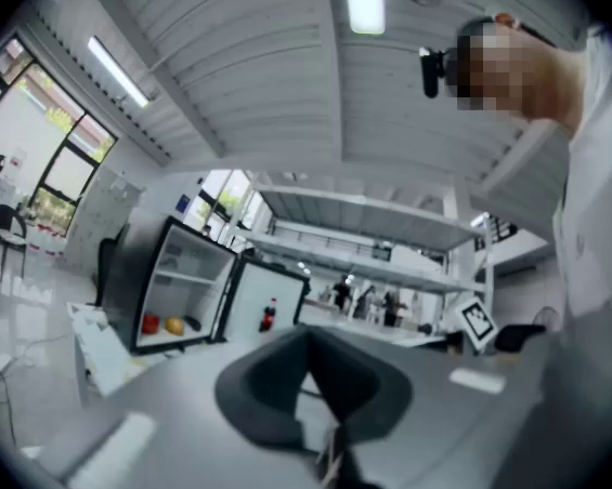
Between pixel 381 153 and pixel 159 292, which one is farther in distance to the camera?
pixel 381 153

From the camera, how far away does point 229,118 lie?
1764 millimetres

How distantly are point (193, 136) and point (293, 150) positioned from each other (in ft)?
5.940

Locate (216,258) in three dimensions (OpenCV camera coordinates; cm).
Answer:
(-46.3, 6.9, 77.8)

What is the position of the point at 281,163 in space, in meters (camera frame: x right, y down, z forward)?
(-0.344, -1.119, 2.114)

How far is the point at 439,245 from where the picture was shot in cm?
130.6

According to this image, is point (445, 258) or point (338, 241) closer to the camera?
point (445, 258)

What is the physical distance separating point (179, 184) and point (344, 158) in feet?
13.023

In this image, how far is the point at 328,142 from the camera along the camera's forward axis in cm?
184.8

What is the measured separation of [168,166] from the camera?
285.2 cm

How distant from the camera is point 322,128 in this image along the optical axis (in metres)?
1.673

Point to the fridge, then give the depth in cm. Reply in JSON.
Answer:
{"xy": [169, 282], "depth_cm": 62.6}

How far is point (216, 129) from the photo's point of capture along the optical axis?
6.472 ft

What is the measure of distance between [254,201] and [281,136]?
4867mm

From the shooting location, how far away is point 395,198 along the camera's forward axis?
10.962 feet

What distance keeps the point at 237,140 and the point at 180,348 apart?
2661 mm

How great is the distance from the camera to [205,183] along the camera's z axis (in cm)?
421.2

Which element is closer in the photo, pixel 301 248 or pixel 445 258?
pixel 301 248
